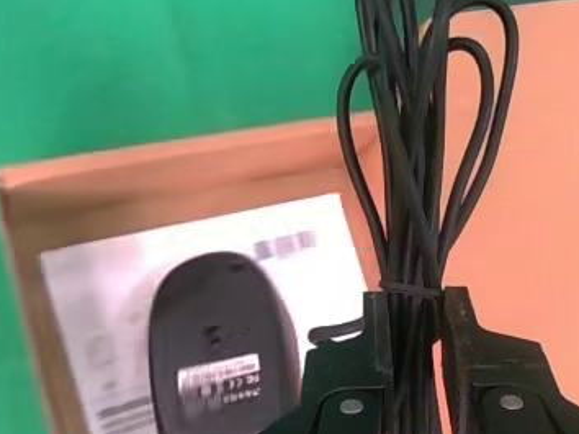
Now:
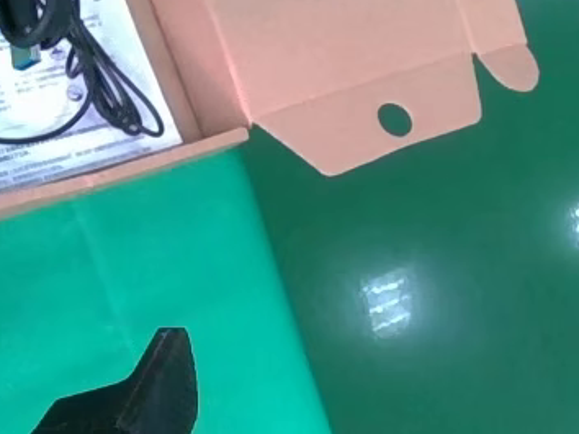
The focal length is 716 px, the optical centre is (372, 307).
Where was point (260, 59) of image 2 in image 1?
out of view
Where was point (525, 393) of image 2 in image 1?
out of view
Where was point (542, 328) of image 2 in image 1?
out of view
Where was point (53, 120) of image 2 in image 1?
out of view
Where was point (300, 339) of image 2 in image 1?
out of view
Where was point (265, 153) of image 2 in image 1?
out of view
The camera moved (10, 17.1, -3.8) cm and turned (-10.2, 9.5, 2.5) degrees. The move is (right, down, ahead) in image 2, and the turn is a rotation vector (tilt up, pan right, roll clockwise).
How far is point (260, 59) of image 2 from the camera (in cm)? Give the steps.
In image 1: out of view, so can't triangulate
Depth by eye ≈ 39.8 cm
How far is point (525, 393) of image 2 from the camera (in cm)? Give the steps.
In image 1: out of view, so can't triangulate
Depth by eye ≈ 56.9 cm
